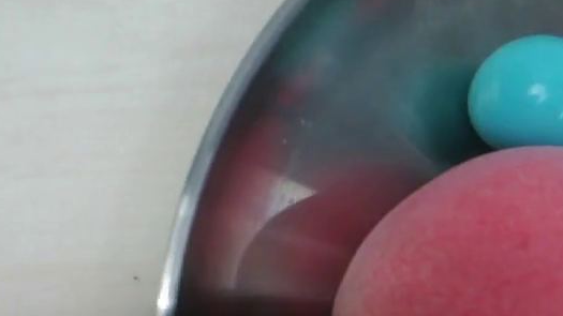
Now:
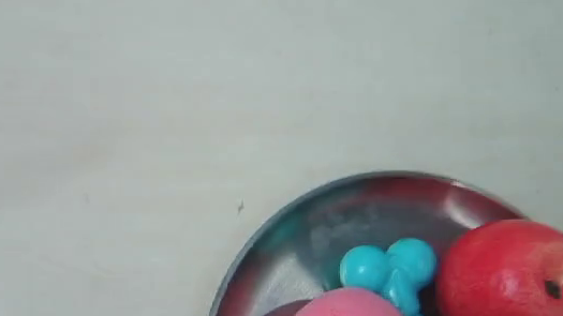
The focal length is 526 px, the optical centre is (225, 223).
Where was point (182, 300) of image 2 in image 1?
[121, 156]
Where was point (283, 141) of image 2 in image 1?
out of view
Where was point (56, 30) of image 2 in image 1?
out of view
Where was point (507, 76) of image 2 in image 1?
out of view
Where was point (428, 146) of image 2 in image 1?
out of view
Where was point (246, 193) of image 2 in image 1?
out of view
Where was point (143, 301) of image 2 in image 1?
[24, 157]
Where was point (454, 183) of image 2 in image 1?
out of view
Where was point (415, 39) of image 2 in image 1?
out of view
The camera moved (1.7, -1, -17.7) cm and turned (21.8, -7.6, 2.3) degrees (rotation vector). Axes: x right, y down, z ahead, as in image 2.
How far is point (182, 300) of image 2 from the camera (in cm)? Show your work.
In image 1: (121, 156)
Lens distortion: small
Without the rotation = (121, 156) rotated by (-21.8, 7.6, -2.3) degrees = (193, 362)
Disparity in y = 362 − 300 = 62 px
Pixels from centre = 362 − 223 = 139 px
Depth = (focal length × move down − pixels from centre × move ahead) ÷ disparity = (526 × (-1) − 139 × (-17.7)) ÷ 62 = (-526 − (-2460.3)) ÷ 62 = 1934.3 ÷ 62 = 31.2 cm
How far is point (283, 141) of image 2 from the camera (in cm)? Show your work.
In image 1: out of view, so can't triangulate
Depth ≈ 34.8 cm
